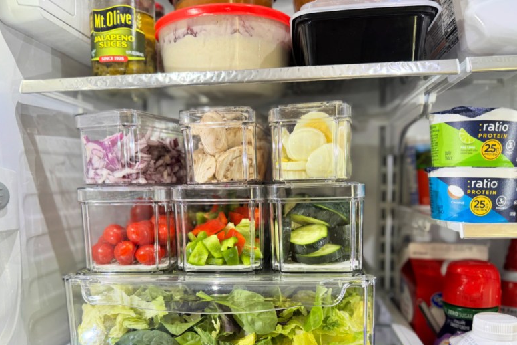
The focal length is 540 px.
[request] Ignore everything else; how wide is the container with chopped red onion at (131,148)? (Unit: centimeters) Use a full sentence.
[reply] Measured across, the container with chopped red onion at (131,148) comes to 8.2 cm.
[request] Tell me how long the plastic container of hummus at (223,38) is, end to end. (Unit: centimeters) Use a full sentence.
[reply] End to end, the plastic container of hummus at (223,38) spans about 14.6 cm.
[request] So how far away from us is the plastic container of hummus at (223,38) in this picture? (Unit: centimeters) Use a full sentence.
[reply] The distance between the lens and the plastic container of hummus at (223,38) is 58.0 cm.
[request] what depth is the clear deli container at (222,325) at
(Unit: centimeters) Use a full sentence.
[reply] The distance from the camera to the clear deli container at (222,325) is 57.7 cm.
